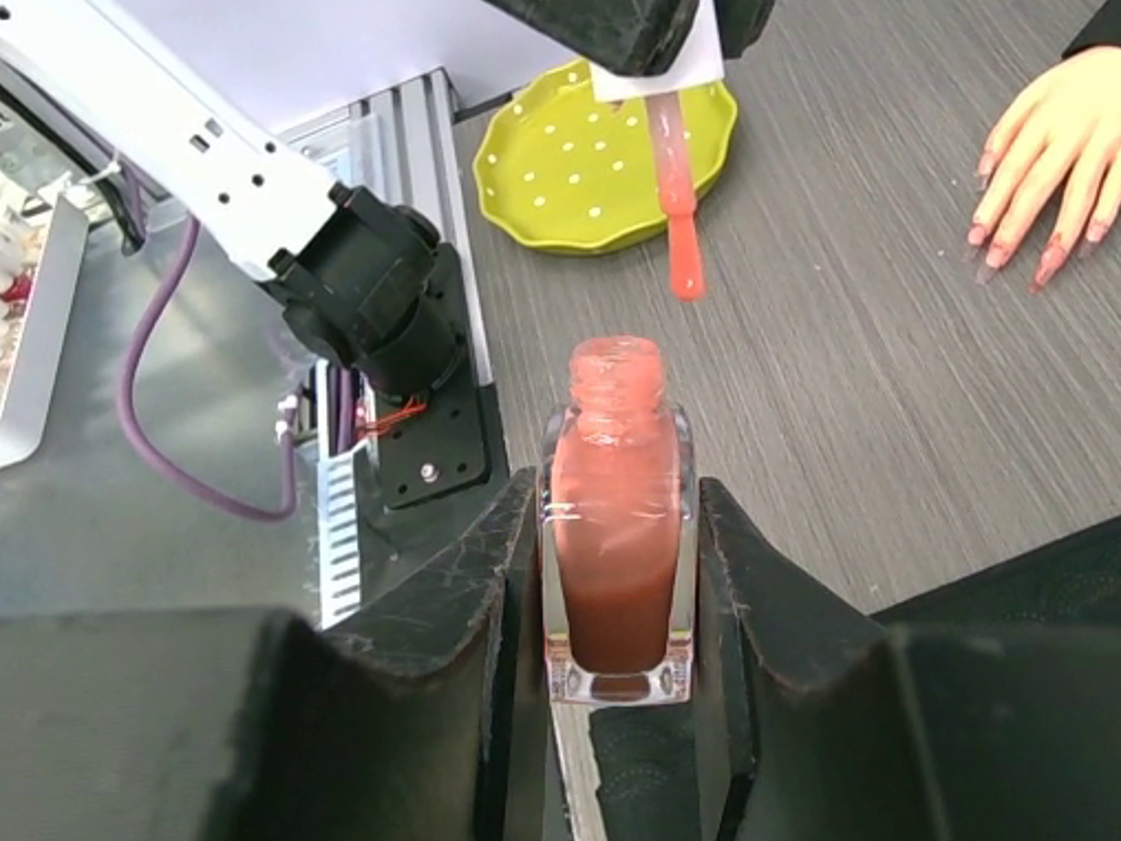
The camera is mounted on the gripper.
The way the polish bottle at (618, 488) must go, vertically in the frame, to land at the yellow-green dish at (563, 168) is up.
Distance to the camera of the yellow-green dish at (563, 168), compared with the polish bottle: farther.
